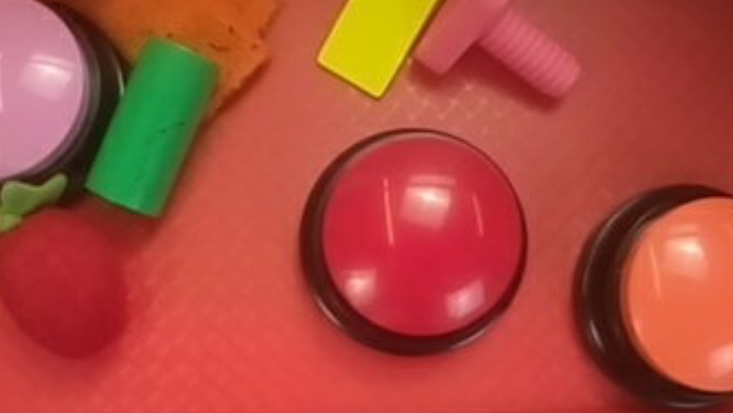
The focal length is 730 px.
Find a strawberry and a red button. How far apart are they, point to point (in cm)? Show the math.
Strawberry: at (60, 283), depth ≈ 24.4 cm
Red button: at (418, 237), depth ≈ 25.4 cm
Offset in the image plane ≈ 12.2 cm
Depth offset = 25.4 - 24.4 = 1.0 cm
Total distance = sqrt(offset in the image plane^2 + depth offset^2) = sqrt(12.2^2 + 1.0^2) = 12.2 cm
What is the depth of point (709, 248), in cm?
25.5
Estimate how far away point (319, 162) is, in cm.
28.4
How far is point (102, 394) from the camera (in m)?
0.282
